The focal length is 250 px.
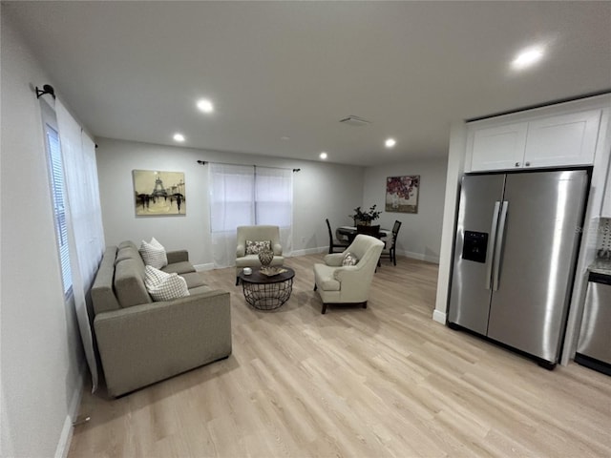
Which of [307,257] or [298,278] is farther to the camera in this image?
[307,257]

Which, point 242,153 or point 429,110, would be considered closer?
point 429,110

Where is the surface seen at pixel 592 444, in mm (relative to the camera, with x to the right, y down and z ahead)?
(1856, 1393, 1604)

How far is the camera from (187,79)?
1.91m

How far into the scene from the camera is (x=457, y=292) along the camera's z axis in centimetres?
287

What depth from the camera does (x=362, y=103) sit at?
2.36 meters

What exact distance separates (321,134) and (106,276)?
2978 millimetres

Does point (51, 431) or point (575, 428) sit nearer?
point (51, 431)

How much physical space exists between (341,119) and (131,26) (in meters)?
2.05

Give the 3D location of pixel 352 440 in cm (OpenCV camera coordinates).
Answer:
(30, 136, 159)

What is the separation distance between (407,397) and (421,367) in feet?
1.44

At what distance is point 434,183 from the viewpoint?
5715 millimetres

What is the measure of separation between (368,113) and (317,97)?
2.25 ft

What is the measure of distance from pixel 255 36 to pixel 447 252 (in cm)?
288

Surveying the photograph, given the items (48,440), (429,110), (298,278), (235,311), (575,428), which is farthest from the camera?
(298,278)

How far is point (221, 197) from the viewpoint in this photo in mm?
5059

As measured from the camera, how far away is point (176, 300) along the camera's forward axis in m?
2.12

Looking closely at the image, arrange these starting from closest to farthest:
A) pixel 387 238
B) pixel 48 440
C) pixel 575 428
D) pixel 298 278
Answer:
pixel 48 440 < pixel 575 428 < pixel 298 278 < pixel 387 238

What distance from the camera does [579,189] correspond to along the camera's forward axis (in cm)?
209

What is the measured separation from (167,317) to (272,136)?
278 centimetres

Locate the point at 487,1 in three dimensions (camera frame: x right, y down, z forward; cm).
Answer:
(80, -100, 109)

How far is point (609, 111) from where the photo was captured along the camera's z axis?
1990mm

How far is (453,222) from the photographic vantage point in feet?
9.50
